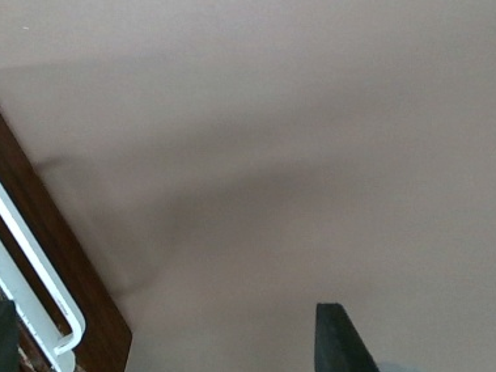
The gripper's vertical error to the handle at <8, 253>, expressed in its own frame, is 10.4 centimetres down.
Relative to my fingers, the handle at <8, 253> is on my left.
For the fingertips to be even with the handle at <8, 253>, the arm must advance 25.9 centimetres.
